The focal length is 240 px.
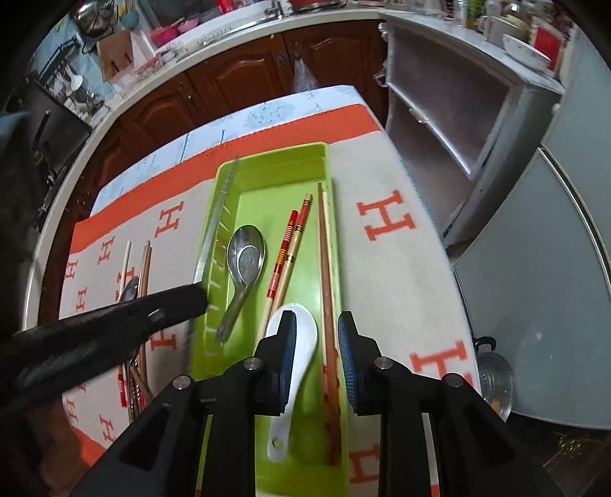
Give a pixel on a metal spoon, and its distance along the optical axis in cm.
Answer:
(244, 260), 21.4 cm

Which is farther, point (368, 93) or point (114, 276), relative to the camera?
point (368, 93)

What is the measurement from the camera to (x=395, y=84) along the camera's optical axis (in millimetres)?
657

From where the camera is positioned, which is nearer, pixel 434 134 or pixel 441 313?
pixel 441 313

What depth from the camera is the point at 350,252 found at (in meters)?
0.211

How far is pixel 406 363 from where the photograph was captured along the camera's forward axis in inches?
6.45

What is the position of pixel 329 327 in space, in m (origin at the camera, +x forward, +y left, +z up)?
(0.178, -0.011, -0.051)

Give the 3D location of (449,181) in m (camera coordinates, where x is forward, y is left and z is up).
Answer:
(0.614, -0.414, 0.251)

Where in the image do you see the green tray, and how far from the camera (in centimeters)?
[275,161], 22.8 centimeters

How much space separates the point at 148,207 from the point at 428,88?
0.766 metres

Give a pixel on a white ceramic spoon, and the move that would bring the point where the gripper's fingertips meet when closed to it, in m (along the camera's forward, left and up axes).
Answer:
[302, 344], offset (0.044, 0.012, -0.027)

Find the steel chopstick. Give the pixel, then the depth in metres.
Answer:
(214, 226), 0.210 metres

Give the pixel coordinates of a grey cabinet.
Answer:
(535, 268)

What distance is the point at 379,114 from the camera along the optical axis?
0.900m

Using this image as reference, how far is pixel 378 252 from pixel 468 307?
72.0 centimetres

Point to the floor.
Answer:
(538, 465)

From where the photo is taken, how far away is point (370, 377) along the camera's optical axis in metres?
0.075

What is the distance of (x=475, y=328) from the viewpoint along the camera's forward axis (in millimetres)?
662

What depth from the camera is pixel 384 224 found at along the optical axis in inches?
8.38

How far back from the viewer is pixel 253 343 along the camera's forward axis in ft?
0.630

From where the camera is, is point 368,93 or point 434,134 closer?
point 434,134

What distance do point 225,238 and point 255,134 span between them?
190 millimetres

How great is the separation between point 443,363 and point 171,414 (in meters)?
0.182
